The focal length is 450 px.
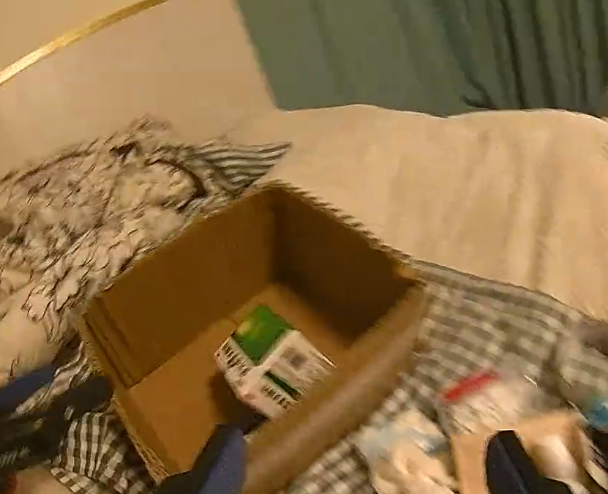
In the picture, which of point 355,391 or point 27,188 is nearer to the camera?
point 355,391

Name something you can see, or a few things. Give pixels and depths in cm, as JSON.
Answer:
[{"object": "cardboard box", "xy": [192, 280], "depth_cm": 49.1}, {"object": "small brown carton", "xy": [543, 448], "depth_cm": 26.9}, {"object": "tape roll", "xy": [595, 353], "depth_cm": 35.8}]

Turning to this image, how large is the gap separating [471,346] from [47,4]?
1.153m

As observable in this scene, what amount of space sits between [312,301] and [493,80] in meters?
2.161

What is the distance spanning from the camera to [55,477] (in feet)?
1.328

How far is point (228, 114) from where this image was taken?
1.223 metres

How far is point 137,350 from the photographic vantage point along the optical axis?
47.4cm

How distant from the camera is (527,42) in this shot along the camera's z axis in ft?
6.857

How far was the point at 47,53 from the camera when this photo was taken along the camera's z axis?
0.883 meters

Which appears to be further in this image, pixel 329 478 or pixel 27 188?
pixel 27 188

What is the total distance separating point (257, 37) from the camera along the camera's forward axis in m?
1.255

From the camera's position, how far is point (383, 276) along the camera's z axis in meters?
0.414

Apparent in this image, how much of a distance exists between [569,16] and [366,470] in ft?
7.865

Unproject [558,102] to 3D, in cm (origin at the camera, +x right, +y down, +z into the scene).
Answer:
(137.2, -86.6, 215.0)

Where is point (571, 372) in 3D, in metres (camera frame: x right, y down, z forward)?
(0.252, 0.113, 0.360)

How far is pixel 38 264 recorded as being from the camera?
534mm

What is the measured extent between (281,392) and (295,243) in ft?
0.656

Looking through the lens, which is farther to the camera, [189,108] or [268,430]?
[189,108]
